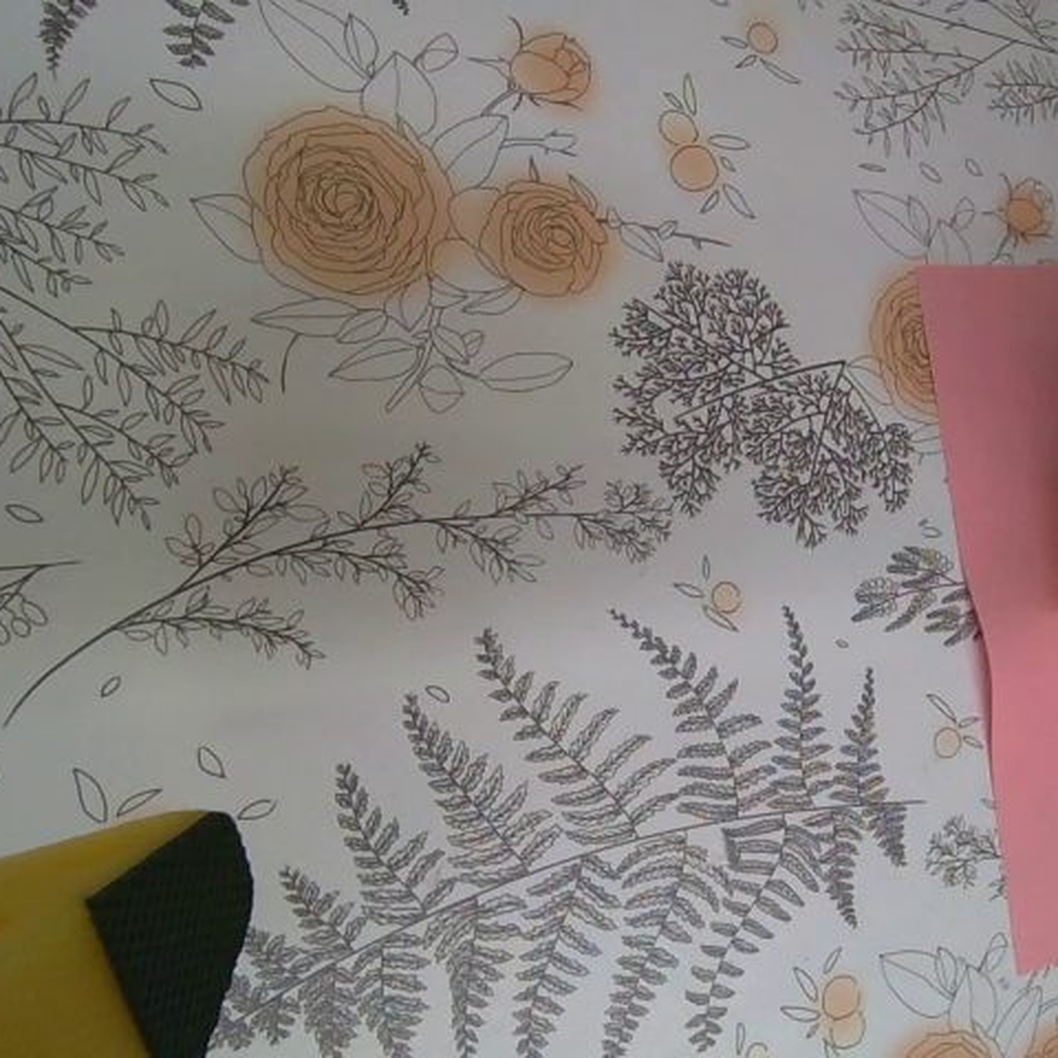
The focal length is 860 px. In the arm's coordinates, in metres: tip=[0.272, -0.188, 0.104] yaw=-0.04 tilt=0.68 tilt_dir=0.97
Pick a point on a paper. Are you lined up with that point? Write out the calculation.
Paper: pixel (1056, 444)
Where the gripper would land if lowered vertically: (486, 742)
Gap right in the image ≈ 0.158 m
Gap up in the image ≈ 0.072 m
Image right, in the arm's axes = (cos(yaw), sin(yaw)) = (cos(-0.04), sin(-0.04)) = (0.999, -0.040)
Image up, in the arm's axes = (-sin(yaw), cos(yaw)) = (0.040, 0.999)
Move = gap right × image right + gap up × image up = 0.158 × (0.999, -0.040) + 0.072 × (0.040, 0.999) = (0.161, 0.066) m
Target = tip + move = (0.272, -0.188) + (0.161, 0.066) = (0.433, -0.122) m
Distance to move = √(0.161² + 0.066²) = 0.174 m
Lined up (within 0.02 m)? 0.174 ≥ 0.02, so no
